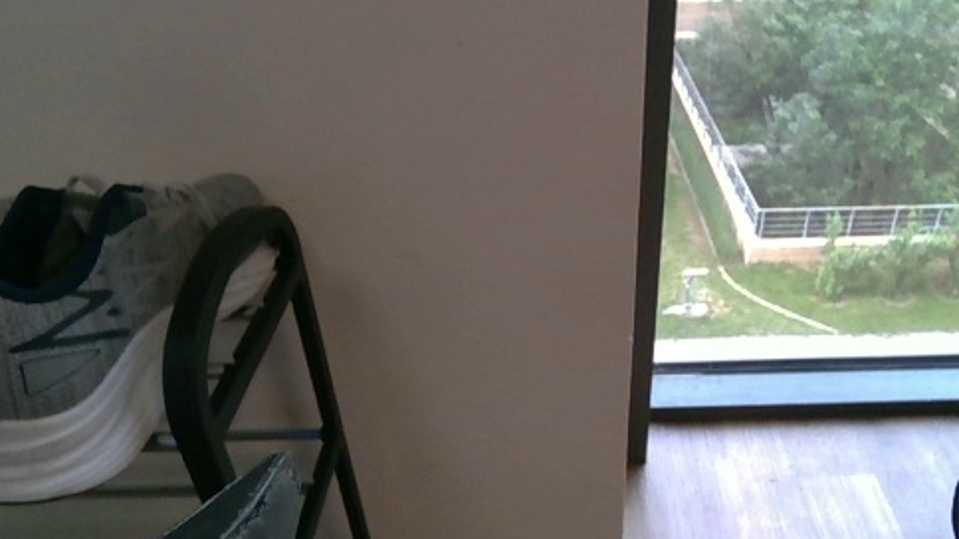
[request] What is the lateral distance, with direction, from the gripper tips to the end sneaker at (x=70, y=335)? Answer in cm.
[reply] 22.8 cm left
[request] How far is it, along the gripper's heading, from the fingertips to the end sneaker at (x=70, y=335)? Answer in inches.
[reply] approx. 8.6 in
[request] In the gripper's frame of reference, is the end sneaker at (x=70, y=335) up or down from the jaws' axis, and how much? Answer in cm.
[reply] 11.7 cm down
